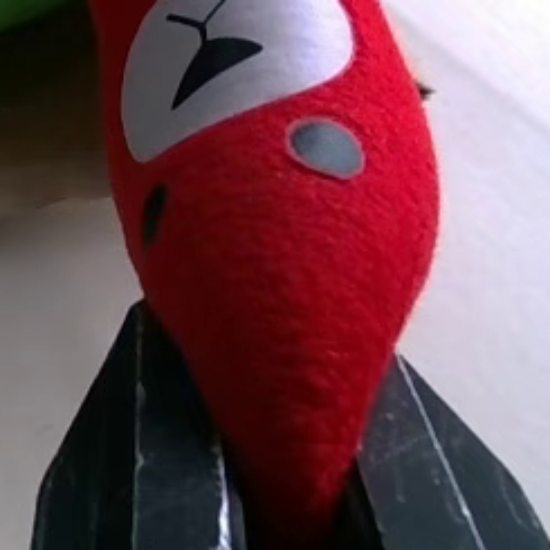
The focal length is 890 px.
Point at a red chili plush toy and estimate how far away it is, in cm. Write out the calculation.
Pixel: (266, 131)
Endpoints: (122, 225), (426, 128)
Size in pixels = √((426 - 122)² + (225 - 128)²) = 319 px
Real size ≈ 2.8 cm
Depth = focal length × real size / size in pixels = 890 × 2.8 / 319 = 7.8 cm
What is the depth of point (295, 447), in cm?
6.1
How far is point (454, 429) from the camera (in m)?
0.065
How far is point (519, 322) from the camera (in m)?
0.207
